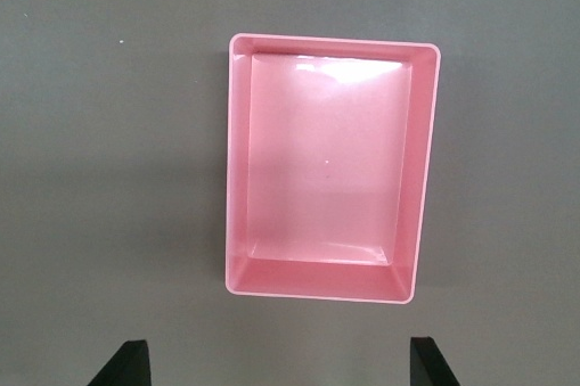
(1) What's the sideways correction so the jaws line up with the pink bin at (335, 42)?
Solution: right 0.045 meters
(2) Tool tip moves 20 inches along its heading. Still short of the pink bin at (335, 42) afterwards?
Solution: no
